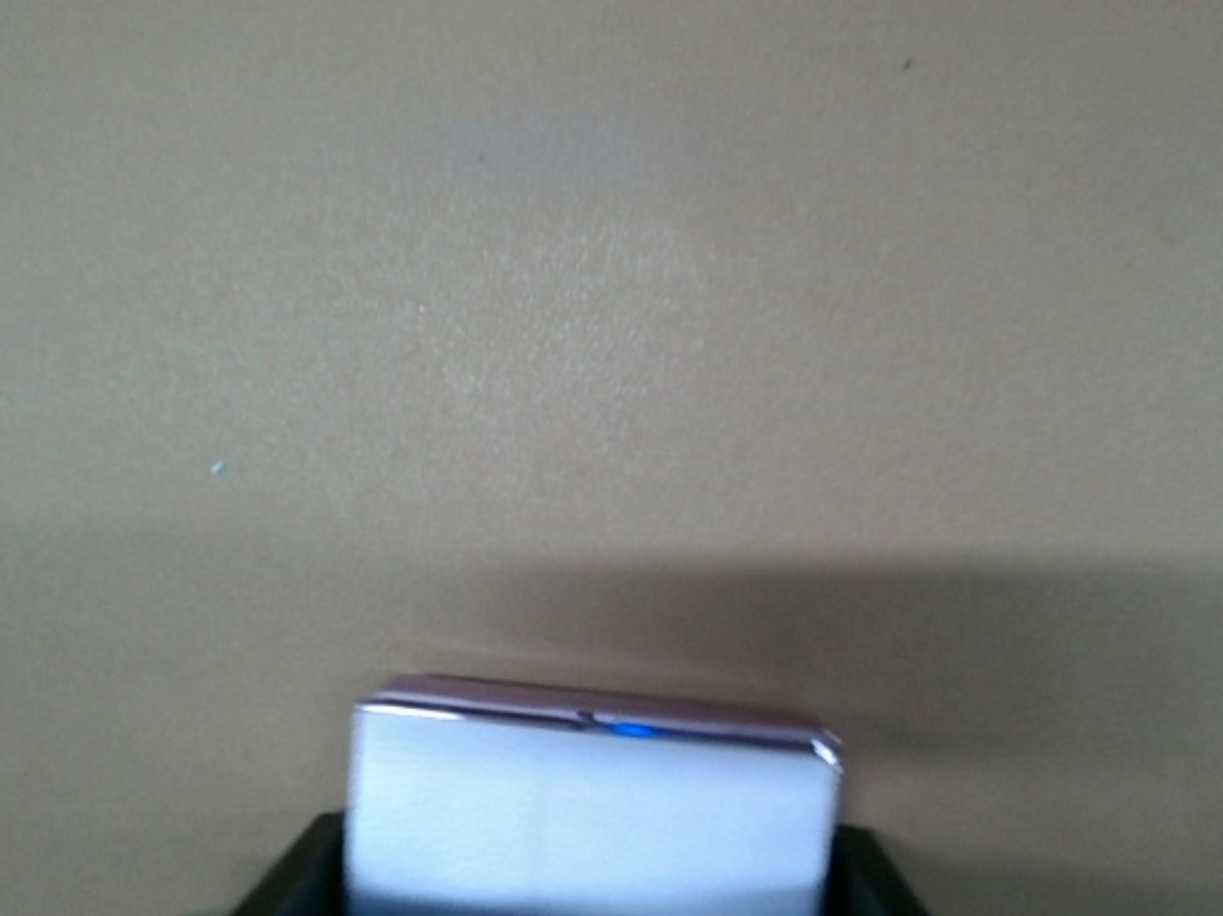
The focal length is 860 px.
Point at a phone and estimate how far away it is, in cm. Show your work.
Location: (583, 870)
Opposite edges: (346, 864), (819, 897)
Size in the image = √((819 − 346)² + (897 − 864)²) = 474 px
True size ≈ 7.2 cm
Depth = focal length × true size ÷ size in the image = 860 × 7.2 ÷ 474 = 13.1 cm
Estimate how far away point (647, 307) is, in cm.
14.0
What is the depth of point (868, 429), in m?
0.14
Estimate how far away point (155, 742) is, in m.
0.15
